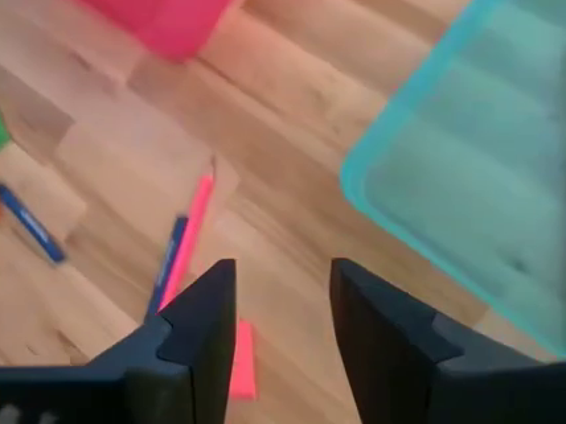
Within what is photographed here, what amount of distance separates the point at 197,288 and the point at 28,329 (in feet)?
0.979

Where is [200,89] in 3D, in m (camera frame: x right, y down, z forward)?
(-0.061, -0.089, 0.307)

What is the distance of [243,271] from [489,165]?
0.168 meters

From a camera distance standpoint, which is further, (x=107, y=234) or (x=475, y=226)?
(x=107, y=234)

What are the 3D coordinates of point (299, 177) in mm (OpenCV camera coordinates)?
(10, -23, 291)

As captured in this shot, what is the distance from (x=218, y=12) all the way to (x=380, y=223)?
0.624 feet

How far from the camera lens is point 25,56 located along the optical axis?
33.3cm

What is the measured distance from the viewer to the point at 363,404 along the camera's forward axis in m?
0.089

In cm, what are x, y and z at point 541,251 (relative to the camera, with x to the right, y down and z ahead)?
(15.0, 2.3, 26.5)

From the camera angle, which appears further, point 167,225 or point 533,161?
point 167,225

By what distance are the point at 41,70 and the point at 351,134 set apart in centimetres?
25.2

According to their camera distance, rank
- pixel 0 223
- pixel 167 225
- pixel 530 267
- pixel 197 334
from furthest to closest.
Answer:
pixel 0 223
pixel 167 225
pixel 530 267
pixel 197 334

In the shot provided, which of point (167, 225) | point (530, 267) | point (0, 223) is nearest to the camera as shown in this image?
point (530, 267)

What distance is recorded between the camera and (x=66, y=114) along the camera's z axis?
32.3 centimetres

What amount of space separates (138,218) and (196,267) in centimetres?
5.7

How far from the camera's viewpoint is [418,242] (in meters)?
0.276

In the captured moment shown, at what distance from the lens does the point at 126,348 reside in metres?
0.062

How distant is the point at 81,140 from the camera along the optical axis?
31.9cm

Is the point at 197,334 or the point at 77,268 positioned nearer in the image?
the point at 197,334

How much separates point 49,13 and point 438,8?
0.976 feet

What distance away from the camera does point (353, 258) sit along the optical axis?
282mm

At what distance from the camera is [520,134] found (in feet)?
0.891

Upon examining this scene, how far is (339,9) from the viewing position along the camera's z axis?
0.295 meters
